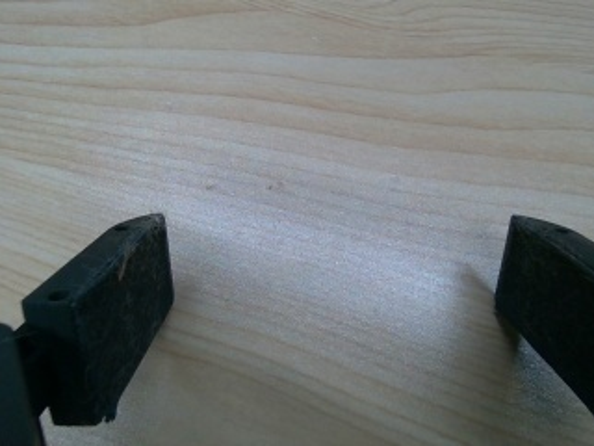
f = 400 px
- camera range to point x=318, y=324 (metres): 0.098
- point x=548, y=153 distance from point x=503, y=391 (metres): 0.073
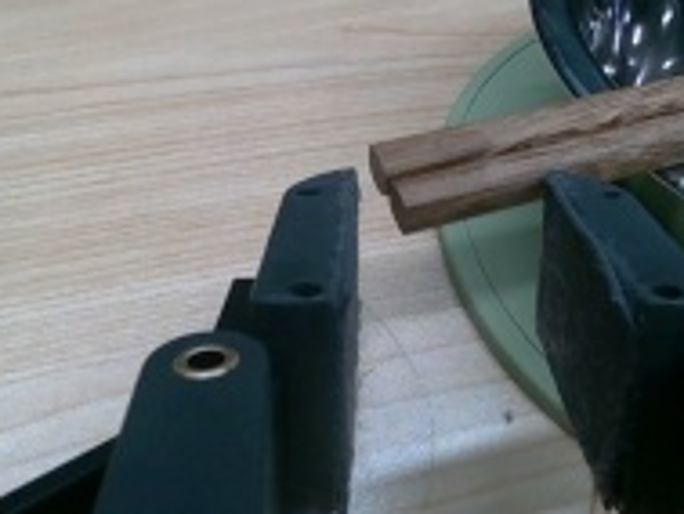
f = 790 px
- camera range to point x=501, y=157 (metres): 0.100
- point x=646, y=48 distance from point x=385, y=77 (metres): 0.066
